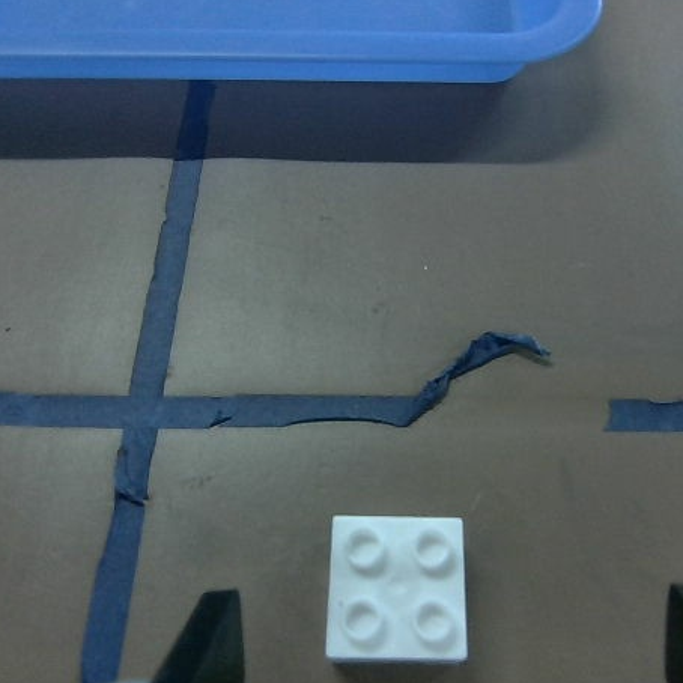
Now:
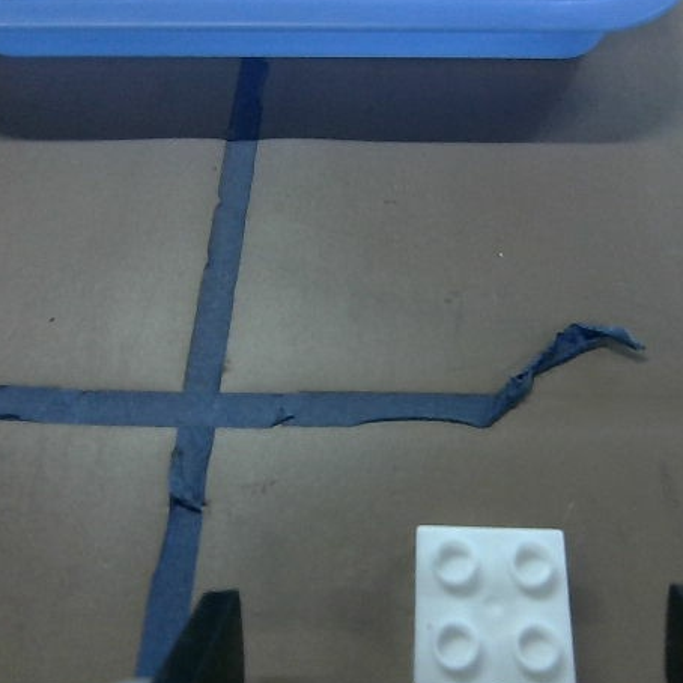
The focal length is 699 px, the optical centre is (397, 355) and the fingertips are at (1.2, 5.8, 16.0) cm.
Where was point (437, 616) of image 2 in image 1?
[347, 595]
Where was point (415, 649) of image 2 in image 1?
[328, 624]
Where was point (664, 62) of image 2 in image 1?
[584, 86]
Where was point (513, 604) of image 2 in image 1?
[415, 583]
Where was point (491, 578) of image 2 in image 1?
[396, 561]
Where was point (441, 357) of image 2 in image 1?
[367, 363]
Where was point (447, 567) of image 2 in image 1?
[358, 552]
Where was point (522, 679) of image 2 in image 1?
[420, 648]
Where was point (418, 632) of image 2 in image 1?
[331, 609]
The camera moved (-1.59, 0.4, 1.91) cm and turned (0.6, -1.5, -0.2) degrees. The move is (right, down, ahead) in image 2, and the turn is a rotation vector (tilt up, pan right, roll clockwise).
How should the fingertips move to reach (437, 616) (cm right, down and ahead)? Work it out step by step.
Same point in image 1: (347, 595)
Lens distortion: small
Corrected for the turn = (347, 595) rotated by (-0.6, 1.5, 0.2) degrees = (364, 603)
Shift in x = 364 - 437 = -73 px
Pixels from centre = 364 - 397 = -33 px
Depth = (focal length * move right - pixels from centre * move ahead) / shift = (699 * (-1.59) - (-33) * 1.91) / (-73) = (-1111.41 - (-63.03)) / (-73) = -1048.38 / (-73) = 14.4 cm
Right of the camera = (x - centre x) * depth / focal length = (437 - 397) * 14.4 / 699 = 0.8 cm
Down from the camera = (y - centre y) * depth / focal length = (616 - 355) * 14.4 / 699 = 5.4 cm
From the fingertips = (right, down, depth) - fingertips = (0.8, 5.4, 14.4) - (1.2, 5.8, 16.0) = (-0.4, -0.4, -1.6) cm
Between the fingers? yes
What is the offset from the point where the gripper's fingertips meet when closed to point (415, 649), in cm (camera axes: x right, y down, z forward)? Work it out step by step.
Same point in image 1: (328, 624)
Lens distortion: small
Corrected for the turn = (328, 624) rotated by (-0.6, 1.5, 0.2) degrees = (345, 632)
Shift in x = 345 - 415 = -70 px
Pixels from centre = 345 - 397 = -52 px
Depth = (focal length * move right - pixels from centre * move ahead) / shift = (699 * (-1.59) - (-52) * 1.91) / (-70) = (-1111.41 - (-99.32)) / (-70) = -1012.09 / (-70) = 14.5 cm
Right of the camera = (x - centre x) * depth / focal length = (415 - 397) * 14.5 / 699 = 0.4 cm
Down from the camera = (y - centre y) * depth / focal length = (649 - 355) * 14.5 / 699 = 6.1 cm
From the fingertips = (right, down, depth) - fingertips = (0.4, 6.1, 14.5) - (1.2, 5.8, 16.0) = (-0.8, 0.3, -1.5) cm
Between the fingers? yes
